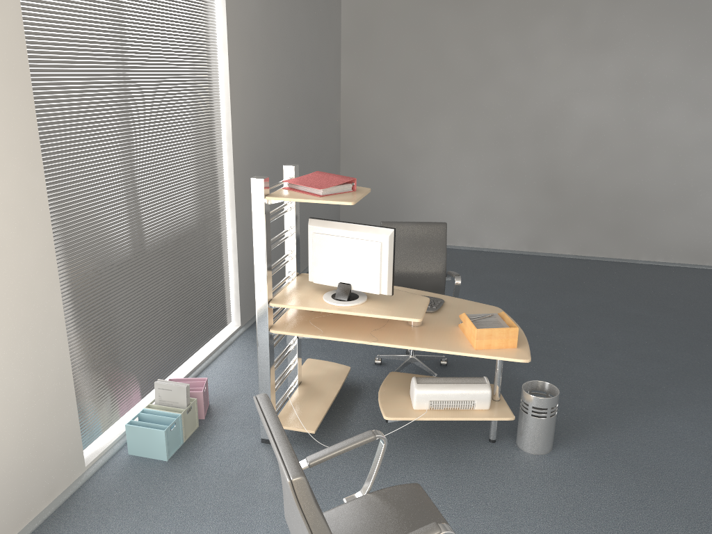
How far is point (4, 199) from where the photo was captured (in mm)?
2616

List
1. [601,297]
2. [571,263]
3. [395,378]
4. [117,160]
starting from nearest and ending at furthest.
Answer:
[117,160], [395,378], [601,297], [571,263]

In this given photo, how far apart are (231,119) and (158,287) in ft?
4.77

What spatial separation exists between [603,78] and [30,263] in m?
6.10

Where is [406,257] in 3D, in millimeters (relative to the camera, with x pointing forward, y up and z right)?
(4485, 68, 367)

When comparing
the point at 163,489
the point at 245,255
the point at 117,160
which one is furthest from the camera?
the point at 245,255

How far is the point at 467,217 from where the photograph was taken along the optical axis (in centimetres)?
755

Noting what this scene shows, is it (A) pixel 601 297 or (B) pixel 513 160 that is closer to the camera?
(A) pixel 601 297

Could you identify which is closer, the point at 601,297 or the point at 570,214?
the point at 601,297

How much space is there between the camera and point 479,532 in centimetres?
295

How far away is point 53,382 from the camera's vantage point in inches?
118

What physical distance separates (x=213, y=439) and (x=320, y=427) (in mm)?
638

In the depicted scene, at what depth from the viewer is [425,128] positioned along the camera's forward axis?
7363mm

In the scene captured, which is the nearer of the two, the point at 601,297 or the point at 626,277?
the point at 601,297

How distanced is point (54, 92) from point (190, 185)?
140 cm

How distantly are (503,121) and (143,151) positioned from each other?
4.64 meters

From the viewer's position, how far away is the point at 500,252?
753 centimetres

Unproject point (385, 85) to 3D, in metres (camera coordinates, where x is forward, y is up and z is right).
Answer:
(7.33, 2.16, 0.35)

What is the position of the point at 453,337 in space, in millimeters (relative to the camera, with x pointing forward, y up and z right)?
(3324, -380, 527)

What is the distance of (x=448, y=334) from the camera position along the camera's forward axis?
132 inches

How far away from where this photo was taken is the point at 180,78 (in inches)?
158

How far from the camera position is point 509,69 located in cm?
694

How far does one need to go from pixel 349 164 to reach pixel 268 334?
4.64 m
